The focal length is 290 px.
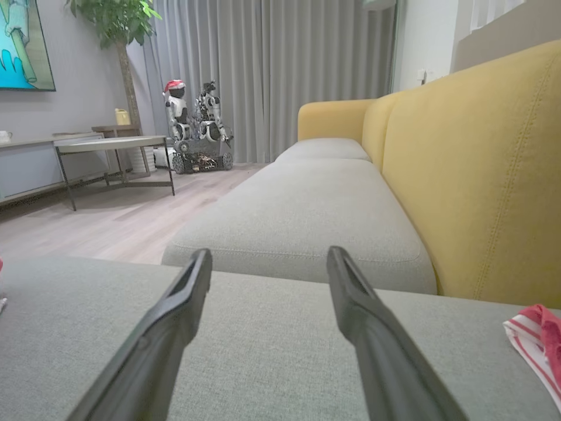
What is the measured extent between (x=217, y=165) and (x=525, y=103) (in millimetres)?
3155

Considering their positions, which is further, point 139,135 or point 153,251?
point 139,135

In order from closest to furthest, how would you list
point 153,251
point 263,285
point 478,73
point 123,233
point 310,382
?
point 310,382, point 263,285, point 478,73, point 153,251, point 123,233

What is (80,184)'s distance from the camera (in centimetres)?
266.8

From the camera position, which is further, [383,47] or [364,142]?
[383,47]

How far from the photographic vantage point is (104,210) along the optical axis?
1.965 metres

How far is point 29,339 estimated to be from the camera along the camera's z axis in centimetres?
26.1

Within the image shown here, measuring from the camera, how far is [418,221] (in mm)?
700

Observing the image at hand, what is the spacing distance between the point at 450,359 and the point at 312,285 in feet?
0.593

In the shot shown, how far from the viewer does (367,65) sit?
329.5 centimetres

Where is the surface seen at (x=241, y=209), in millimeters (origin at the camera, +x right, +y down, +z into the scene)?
(-95, -2, 700)

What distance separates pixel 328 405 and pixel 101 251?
145.6cm

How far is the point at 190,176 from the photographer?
3017 mm

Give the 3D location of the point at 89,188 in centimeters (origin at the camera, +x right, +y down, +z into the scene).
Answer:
(-181.2, -21.1, 264.1)

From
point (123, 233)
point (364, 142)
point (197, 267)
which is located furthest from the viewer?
point (364, 142)

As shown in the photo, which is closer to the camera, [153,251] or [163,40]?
[153,251]

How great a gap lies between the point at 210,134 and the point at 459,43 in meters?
2.504

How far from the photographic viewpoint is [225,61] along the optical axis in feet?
11.580

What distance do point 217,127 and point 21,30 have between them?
70.86 inches

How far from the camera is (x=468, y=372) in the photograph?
0.222m

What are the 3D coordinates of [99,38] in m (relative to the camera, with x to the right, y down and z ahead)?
(-1.844, -1.748, 2.912)

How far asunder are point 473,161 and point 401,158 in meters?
0.531

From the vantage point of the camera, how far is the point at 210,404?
0.194m
